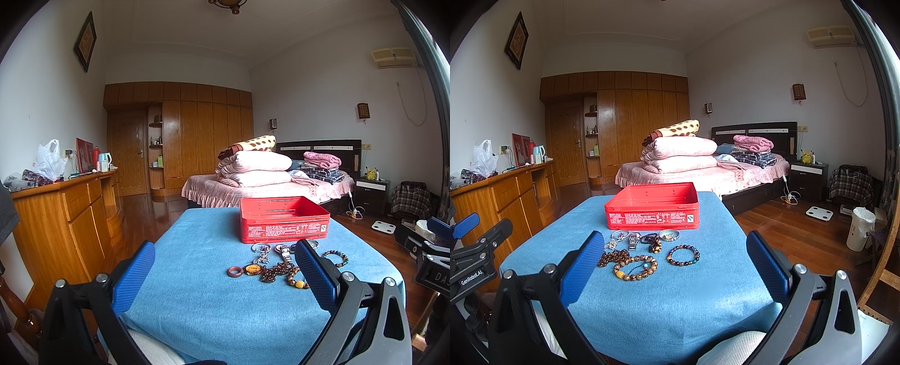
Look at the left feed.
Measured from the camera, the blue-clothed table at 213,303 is 0.8 feet away.
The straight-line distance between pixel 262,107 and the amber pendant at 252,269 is 14.0 feet.
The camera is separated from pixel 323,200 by 5.4 feet.
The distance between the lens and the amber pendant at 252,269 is 1.0 feet.
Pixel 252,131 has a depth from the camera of 14.0 feet.
